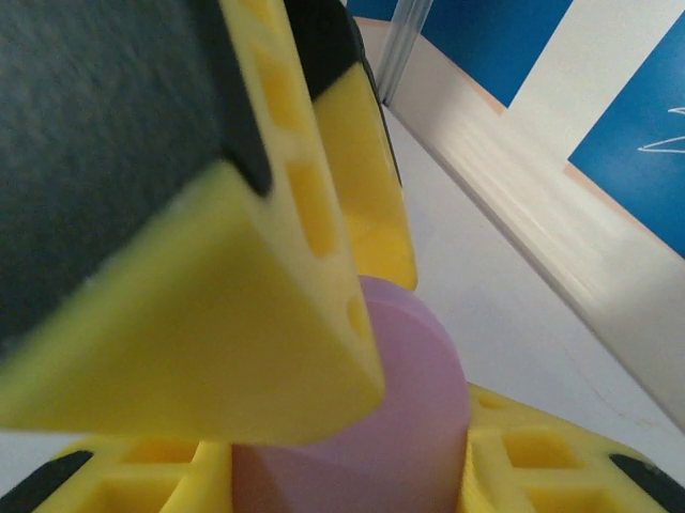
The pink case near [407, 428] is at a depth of 7 cm.
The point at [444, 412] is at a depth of 7 cm.
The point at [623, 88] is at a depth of 48 cm.
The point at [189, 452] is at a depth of 7 cm.
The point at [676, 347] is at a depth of 47 cm.
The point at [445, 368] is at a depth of 7 cm.
